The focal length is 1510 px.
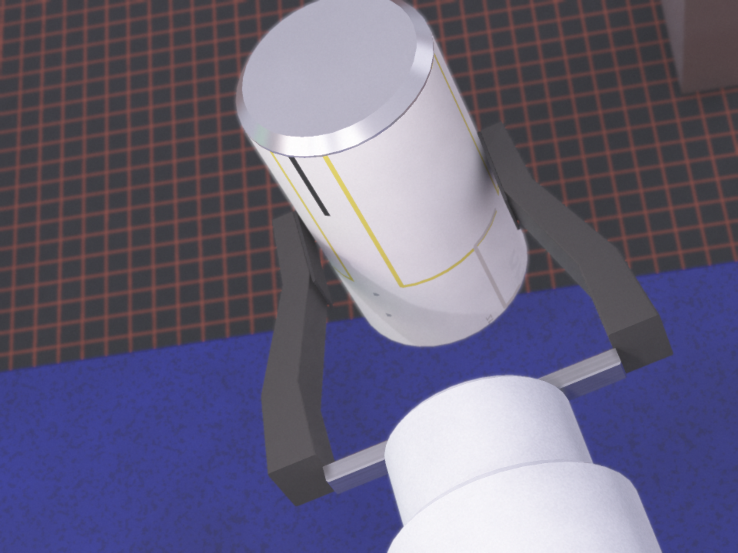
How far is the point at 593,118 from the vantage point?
1.74 m

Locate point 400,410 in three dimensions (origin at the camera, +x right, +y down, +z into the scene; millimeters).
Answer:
(15, 65, 731)

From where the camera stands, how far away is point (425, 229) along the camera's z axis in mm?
489

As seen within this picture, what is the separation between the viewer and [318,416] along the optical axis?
18.79 inches

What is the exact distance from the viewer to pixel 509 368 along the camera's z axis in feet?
2.40

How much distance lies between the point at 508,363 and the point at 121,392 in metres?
0.20

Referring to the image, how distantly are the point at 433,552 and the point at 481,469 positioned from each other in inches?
1.09

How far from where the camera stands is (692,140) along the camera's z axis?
170.2 centimetres

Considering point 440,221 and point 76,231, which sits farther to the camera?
point 76,231

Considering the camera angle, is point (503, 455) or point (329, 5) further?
point (329, 5)

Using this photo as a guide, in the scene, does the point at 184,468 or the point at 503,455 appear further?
the point at 184,468

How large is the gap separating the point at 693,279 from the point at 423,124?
1.030 feet

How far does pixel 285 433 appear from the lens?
459mm

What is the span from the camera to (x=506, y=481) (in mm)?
395

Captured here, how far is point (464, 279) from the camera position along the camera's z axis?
1.691ft

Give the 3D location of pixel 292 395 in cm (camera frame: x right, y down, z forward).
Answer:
(-2.4, 3.7, 46.7)

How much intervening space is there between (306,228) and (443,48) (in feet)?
4.37
